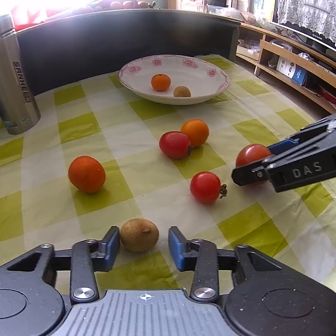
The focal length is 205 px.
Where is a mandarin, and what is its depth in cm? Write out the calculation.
Pixel: (86, 173)
Edge pixels: (77, 188), (97, 160)
Apparent size = √((97 - 77)² + (188 - 160)²) = 34 px
Real size ≈ 3.1 cm
Distance from the camera = focal length · real size / apparent size = 205 · 3.1 / 34 = 18.7 cm
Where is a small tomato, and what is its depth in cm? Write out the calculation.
Pixel: (205, 187)
Edge pixels: (199, 172), (215, 201)
Apparent size = √((215 - 199)² + (201 - 172)²) = 33 px
Real size ≈ 3.0 cm
Distance from the camera = focal length · real size / apparent size = 205 · 3.0 / 33 = 18.6 cm
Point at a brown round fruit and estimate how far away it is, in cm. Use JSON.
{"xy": [139, 234], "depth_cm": 13.9}
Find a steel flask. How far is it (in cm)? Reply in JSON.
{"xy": [6, 76], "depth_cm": 19.8}
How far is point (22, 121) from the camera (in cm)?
25.6
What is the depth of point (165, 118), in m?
0.271
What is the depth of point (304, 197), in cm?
18.2
